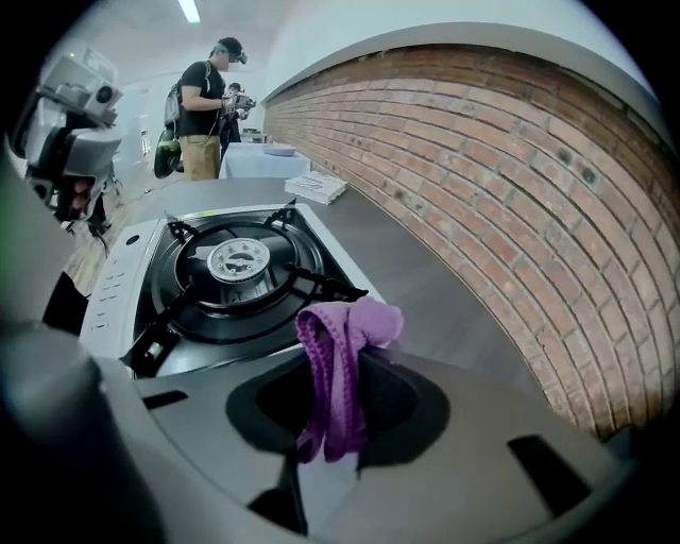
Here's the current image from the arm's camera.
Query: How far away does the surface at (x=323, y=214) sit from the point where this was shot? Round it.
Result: 46 cm.
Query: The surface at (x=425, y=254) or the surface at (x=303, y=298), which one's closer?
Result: The surface at (x=303, y=298).
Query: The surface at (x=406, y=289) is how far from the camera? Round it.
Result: 32 cm.
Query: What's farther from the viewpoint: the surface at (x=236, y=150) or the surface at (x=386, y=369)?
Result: The surface at (x=236, y=150).
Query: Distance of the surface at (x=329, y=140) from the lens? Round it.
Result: 84 cm.
